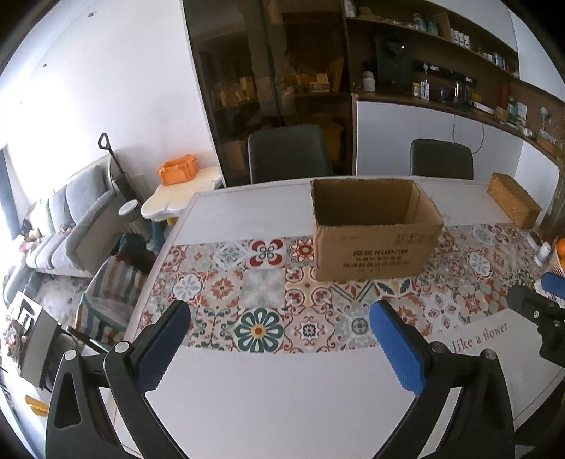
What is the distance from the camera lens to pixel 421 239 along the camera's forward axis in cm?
32.1

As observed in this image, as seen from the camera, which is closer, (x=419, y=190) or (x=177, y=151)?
(x=419, y=190)

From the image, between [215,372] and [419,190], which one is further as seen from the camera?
[419,190]

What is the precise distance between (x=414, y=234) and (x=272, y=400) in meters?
0.358

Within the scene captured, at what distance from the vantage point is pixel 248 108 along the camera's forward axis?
43.83 inches

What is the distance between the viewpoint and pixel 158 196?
1.430 meters

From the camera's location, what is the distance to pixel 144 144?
150.2 centimetres

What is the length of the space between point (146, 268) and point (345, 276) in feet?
1.882

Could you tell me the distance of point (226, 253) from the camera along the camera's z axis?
53.6 centimetres

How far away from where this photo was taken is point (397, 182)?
406mm

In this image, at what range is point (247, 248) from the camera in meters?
0.538

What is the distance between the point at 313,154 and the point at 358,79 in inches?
27.37

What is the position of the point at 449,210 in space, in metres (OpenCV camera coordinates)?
(0.545, -0.096, 0.539)

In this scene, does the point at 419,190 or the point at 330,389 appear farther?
the point at 419,190

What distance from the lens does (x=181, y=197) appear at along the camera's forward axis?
134.8 cm

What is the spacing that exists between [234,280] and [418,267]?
0.396m

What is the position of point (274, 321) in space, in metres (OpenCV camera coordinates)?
(-0.011, 0.152, 0.385)

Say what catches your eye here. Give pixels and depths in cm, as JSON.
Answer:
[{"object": "patterned tile runner", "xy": [261, 282], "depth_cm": 45.5}]
